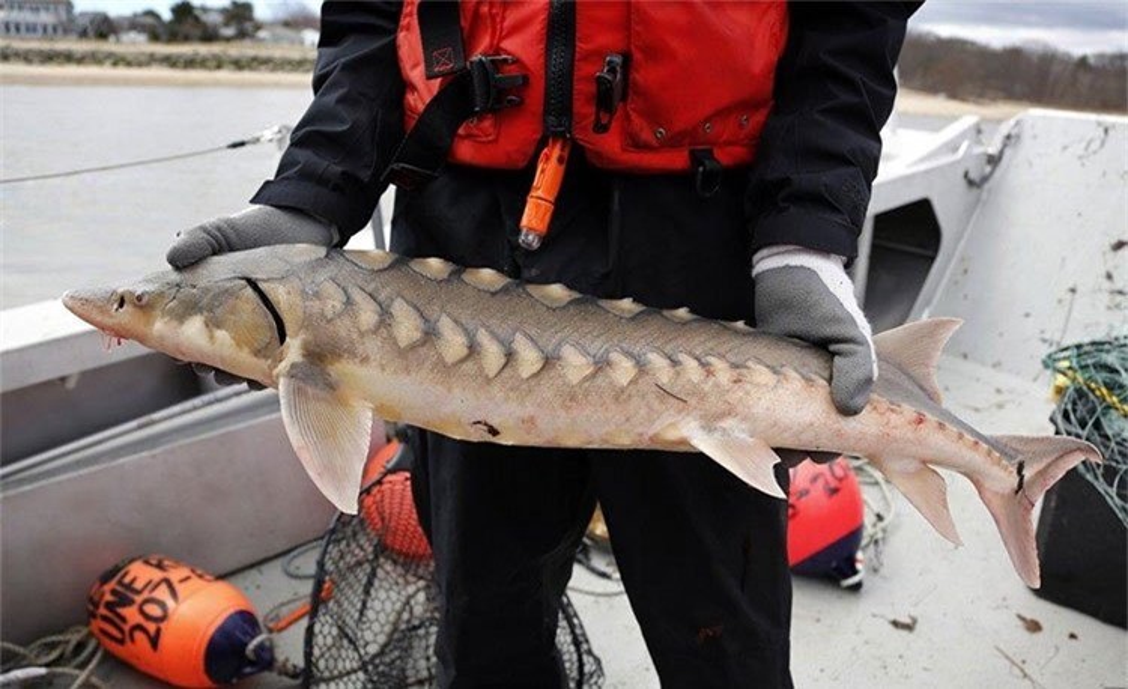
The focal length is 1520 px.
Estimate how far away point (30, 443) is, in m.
2.010
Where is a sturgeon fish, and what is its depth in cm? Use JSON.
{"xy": [560, 373], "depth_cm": 133.4}
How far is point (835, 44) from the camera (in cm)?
137.5
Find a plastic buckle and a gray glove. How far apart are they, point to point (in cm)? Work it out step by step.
Plastic buckle: at (609, 91), depth ~ 136.6 cm
Gray glove: at (244, 239), depth ~ 138.6 cm
Difference in the image plane ~ 35.8 cm
Depth difference = 138.6 - 136.6 = 2.0 cm
Total distance = sqrt(difference in the image plane**2 + depth difference**2) = sqrt(35.8**2 + 2.0**2) = 35.9 cm
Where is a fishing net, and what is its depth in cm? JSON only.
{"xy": [393, 604], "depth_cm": 201.3}
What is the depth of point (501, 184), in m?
1.451
